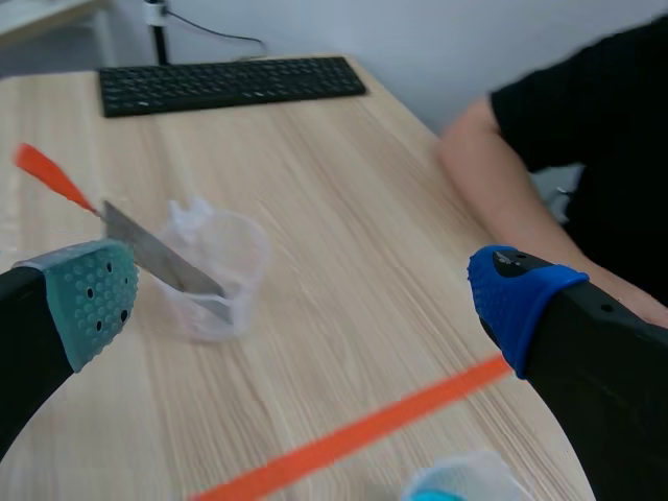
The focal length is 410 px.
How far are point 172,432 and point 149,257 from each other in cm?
13.4

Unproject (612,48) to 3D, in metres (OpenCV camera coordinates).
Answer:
(0.303, -0.223, 0.450)

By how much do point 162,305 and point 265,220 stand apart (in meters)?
0.148

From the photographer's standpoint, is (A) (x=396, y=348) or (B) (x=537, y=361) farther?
(A) (x=396, y=348)

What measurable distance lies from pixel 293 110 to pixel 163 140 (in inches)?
8.00

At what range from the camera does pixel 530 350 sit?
93 millimetres

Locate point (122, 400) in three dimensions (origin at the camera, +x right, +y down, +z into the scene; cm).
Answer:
(-17.1, 11.9, 31.6)

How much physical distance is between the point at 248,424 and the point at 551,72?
1.679 feet

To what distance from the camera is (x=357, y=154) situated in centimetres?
58.1

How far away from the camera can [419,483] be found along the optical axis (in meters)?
0.240

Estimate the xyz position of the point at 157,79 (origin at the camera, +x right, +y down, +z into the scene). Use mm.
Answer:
(-277, -255, 611)

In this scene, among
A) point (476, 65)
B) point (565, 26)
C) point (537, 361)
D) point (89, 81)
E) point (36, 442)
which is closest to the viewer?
point (537, 361)

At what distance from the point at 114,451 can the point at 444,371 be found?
0.896 ft

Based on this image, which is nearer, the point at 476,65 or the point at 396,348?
the point at 396,348

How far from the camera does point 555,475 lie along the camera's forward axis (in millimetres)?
323

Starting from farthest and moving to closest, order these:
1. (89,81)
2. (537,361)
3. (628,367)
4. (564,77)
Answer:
1. (89,81)
2. (564,77)
3. (537,361)
4. (628,367)

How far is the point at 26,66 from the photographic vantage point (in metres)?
0.871

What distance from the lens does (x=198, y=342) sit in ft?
1.176

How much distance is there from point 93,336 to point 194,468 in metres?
0.244

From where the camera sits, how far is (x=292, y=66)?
703 millimetres

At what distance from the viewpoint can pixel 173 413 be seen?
31.5 cm

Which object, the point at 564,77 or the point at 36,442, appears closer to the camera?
the point at 36,442

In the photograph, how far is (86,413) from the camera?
12.03 inches
